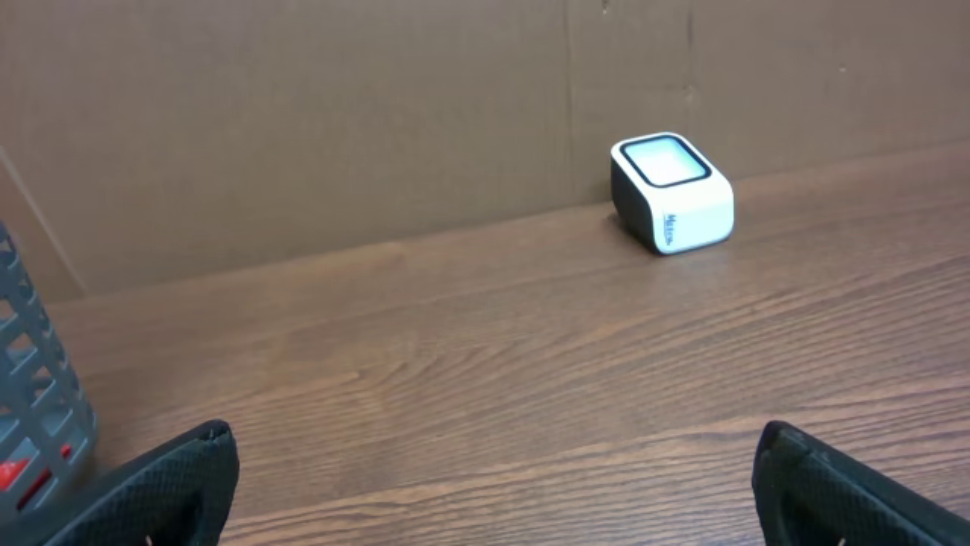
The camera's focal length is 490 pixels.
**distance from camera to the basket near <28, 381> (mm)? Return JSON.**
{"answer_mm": 236}

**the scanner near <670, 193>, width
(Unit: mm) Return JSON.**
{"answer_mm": 117}

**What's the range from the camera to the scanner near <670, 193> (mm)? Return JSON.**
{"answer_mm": 476}

